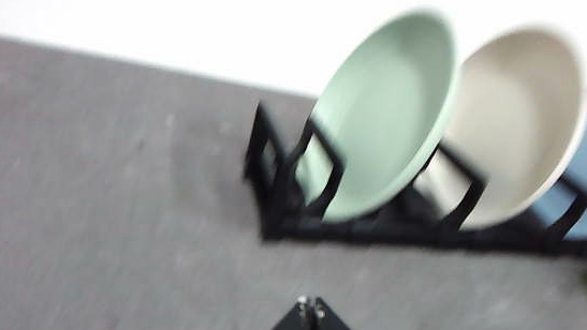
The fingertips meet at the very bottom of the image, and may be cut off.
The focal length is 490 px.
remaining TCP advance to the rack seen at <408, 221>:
35.6cm.
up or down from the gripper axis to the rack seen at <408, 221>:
Down.
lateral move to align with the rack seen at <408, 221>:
Right: 10.1cm.
